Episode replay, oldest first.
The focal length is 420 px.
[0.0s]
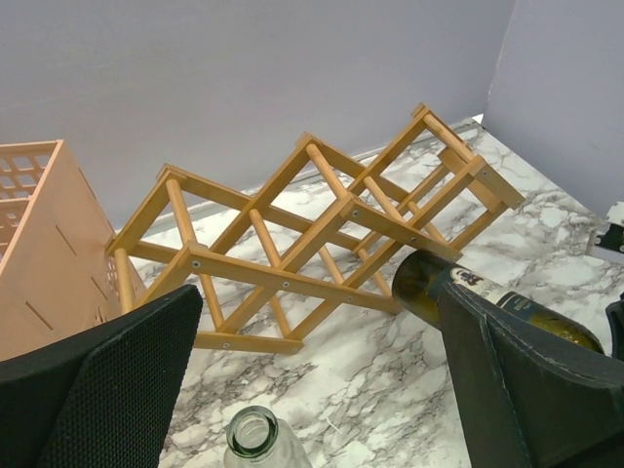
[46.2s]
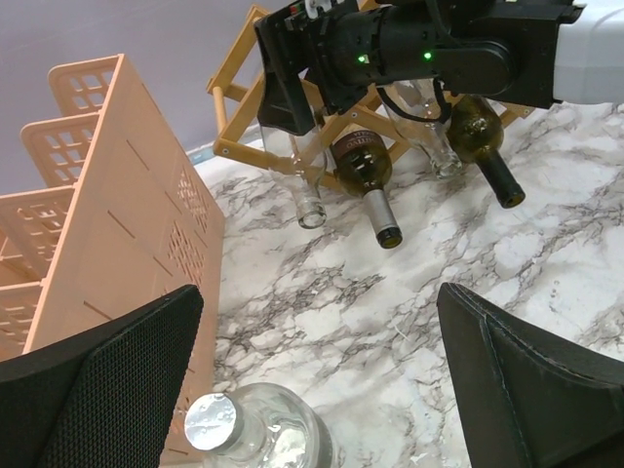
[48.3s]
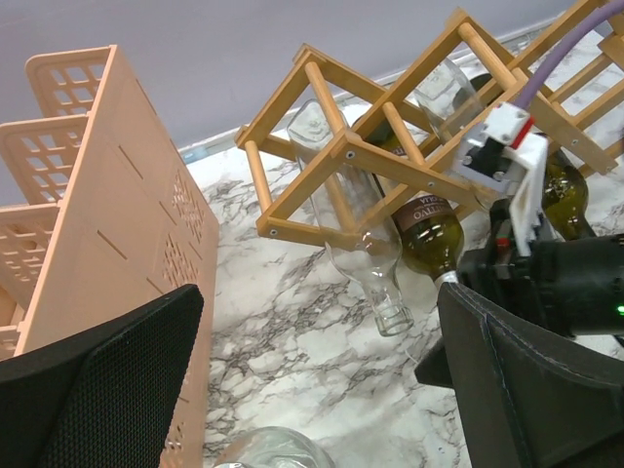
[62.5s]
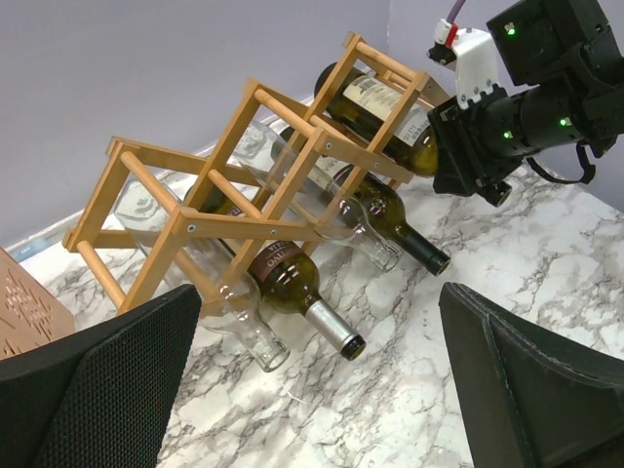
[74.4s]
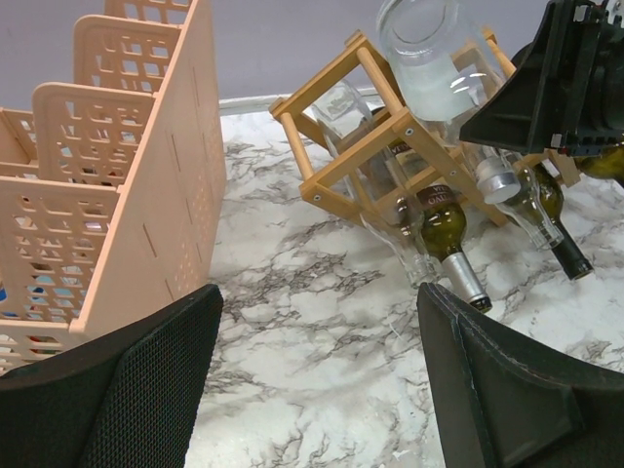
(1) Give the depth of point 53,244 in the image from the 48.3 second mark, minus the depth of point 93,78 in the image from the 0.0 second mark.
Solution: -29.1 cm
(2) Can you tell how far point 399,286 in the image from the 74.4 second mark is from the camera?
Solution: 53.5 cm
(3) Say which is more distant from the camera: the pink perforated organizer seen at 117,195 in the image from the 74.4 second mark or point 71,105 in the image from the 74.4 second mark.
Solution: point 71,105 in the image from the 74.4 second mark
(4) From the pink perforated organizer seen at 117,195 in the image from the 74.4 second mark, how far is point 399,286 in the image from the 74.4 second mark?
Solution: 37.8 cm
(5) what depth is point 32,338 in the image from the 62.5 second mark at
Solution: 44.0 cm
